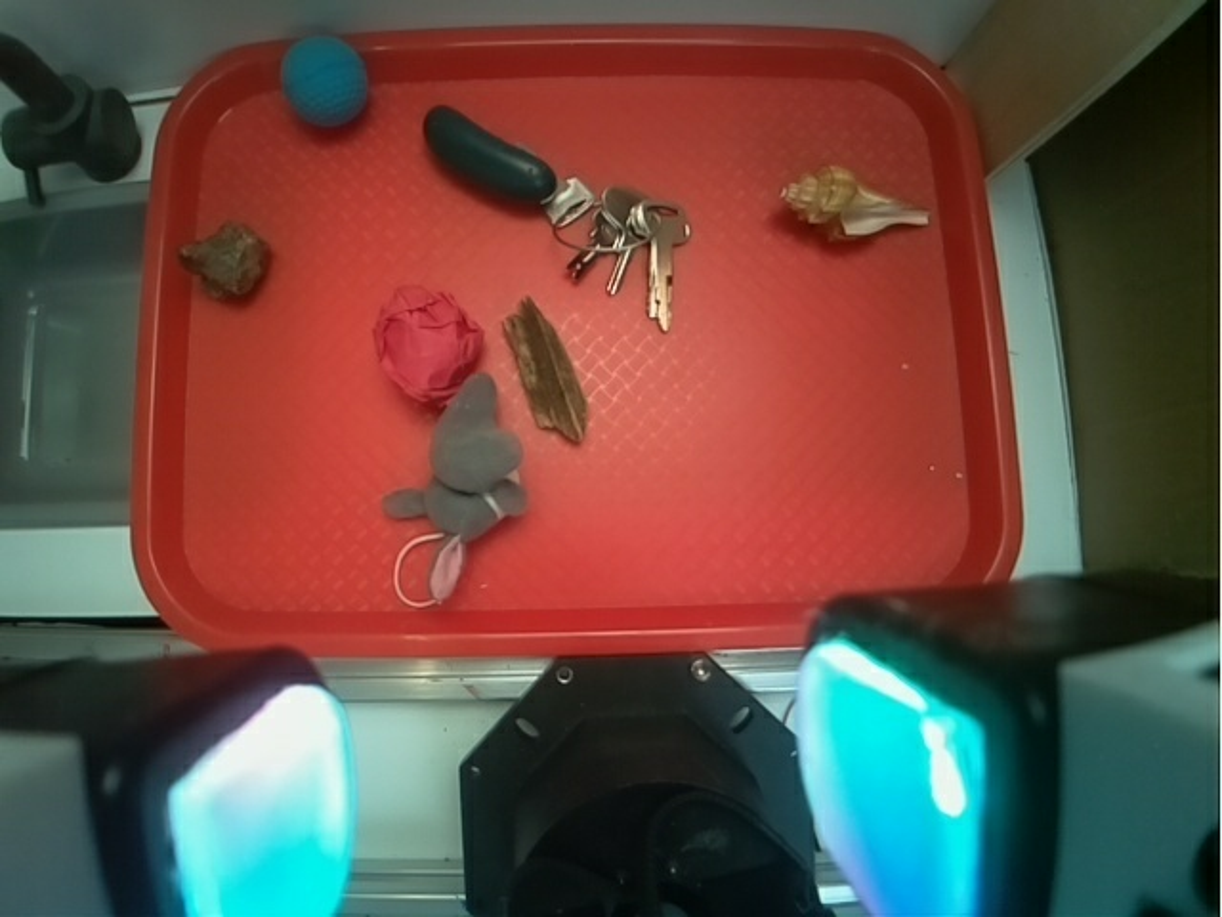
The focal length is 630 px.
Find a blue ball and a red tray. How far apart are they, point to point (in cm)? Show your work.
Blue ball: pixel (327, 81), depth: about 28.4 cm
Red tray: pixel (800, 535), depth: about 29.5 cm
Gap across the image: about 30.9 cm
Depth gap = 29.5 - 28.4 = 1.1 cm
Straight-line distance = sqrt(gap across the image^2 + depth gap^2) = sqrt(30.9^2 + 1.1^2) = 30.9 cm
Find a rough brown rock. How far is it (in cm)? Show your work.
Pixel: (224, 256)
Edge pixels: (207, 235), (255, 290)
Apparent size = sqrt((255 - 207)^2 + (290 - 235)^2) = 73 px
True size: about 3.5 cm
Depth = focal length * true size / apparent size = 630 * 3.5 / 73 = 30.2 cm
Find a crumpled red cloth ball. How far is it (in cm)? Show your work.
Pixel: (424, 346)
Edge pixels: (386, 304), (463, 381)
Apparent size = sqrt((463 - 386)^2 + (381 - 304)^2) = 109 px
True size: about 4.8 cm
Depth = focal length * true size / apparent size = 630 * 4.8 / 109 = 27.7 cm
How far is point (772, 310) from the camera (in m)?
0.304
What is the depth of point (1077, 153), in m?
0.286
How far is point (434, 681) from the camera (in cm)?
29.7
